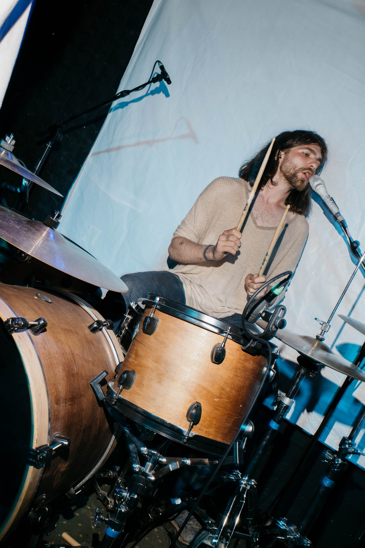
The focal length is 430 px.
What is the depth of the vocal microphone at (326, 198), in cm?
149.0
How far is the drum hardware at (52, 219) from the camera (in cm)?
110.0
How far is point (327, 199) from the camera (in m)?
1.465
